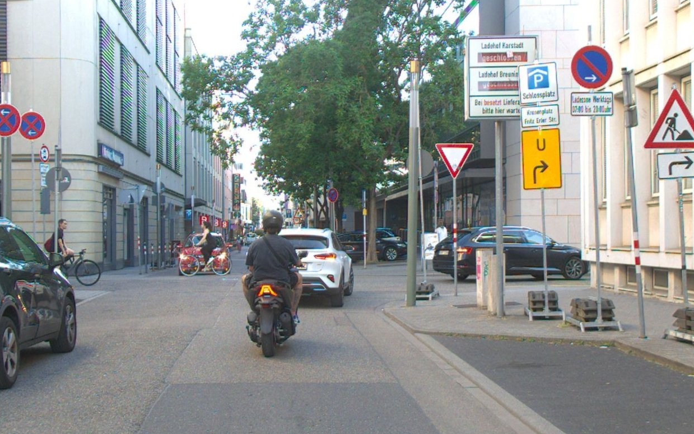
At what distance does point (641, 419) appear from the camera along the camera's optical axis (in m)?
7.29

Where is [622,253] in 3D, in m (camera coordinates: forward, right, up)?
(18.12, 5.47, -0.69)

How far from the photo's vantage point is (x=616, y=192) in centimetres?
1874

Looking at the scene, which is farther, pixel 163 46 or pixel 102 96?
pixel 163 46

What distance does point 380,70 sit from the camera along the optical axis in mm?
38119

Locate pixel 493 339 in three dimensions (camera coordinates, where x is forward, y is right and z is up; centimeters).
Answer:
(1242, 201, -159)

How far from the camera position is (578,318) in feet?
42.2

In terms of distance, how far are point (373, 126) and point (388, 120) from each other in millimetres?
4146

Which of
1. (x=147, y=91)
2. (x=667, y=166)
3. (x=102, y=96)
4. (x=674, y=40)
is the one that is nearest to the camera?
(x=667, y=166)

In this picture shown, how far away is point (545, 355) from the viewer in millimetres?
10886

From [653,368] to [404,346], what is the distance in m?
3.49

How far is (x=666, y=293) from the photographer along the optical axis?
53.8 feet

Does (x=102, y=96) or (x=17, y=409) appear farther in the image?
(x=102, y=96)

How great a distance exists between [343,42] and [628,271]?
17.9 meters

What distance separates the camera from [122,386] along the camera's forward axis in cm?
886

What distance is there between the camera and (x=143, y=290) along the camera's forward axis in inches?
906

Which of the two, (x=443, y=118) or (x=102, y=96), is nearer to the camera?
(x=102, y=96)

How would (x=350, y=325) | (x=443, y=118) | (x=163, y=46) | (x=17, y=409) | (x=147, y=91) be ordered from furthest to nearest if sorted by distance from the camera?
(x=163, y=46), (x=147, y=91), (x=443, y=118), (x=350, y=325), (x=17, y=409)

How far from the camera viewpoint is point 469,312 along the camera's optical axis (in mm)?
15844

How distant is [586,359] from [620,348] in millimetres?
943

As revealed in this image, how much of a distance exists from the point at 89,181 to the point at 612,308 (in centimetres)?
2334

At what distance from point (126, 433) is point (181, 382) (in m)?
2.27

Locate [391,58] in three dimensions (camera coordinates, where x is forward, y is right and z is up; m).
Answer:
(36.60, 1.81, 6.09)
